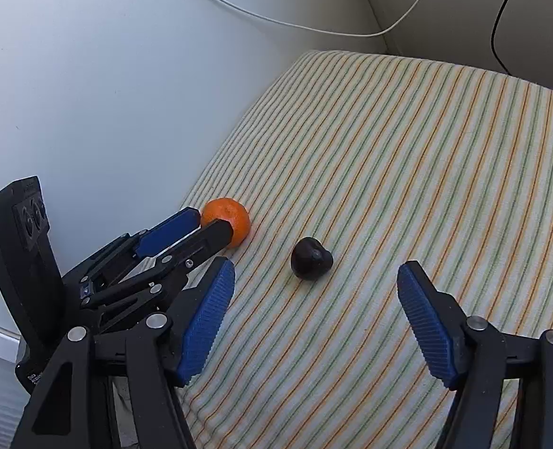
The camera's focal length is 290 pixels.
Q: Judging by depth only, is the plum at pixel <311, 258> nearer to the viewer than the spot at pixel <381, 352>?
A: no
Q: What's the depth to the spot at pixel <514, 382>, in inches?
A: about 3.4 inches
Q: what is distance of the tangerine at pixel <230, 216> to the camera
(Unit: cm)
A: about 19.8 centimetres
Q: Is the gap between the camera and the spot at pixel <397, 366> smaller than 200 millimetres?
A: yes
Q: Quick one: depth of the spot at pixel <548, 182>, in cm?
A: about 10.3 centimetres
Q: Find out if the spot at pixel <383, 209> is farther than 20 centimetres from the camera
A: no
